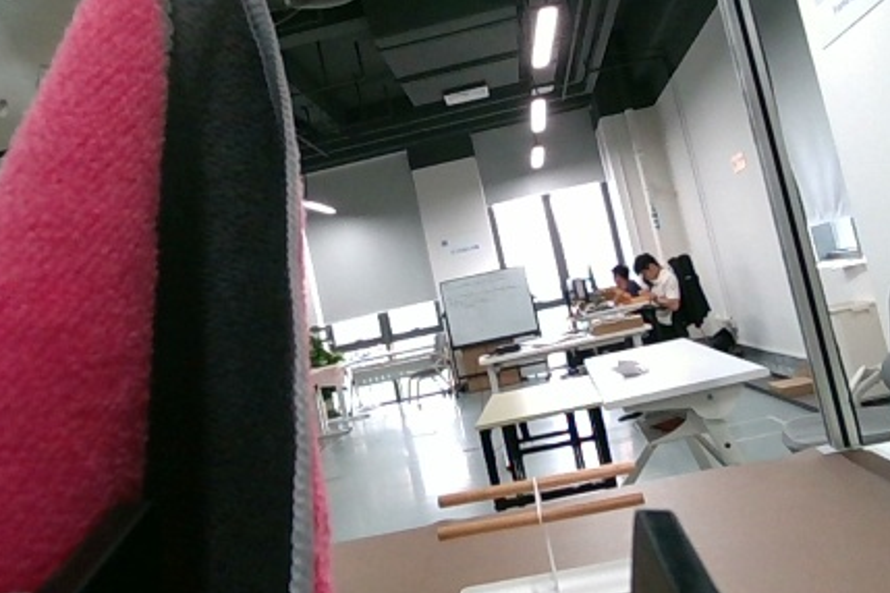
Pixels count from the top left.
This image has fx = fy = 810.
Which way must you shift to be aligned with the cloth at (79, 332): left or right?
My answer: left.
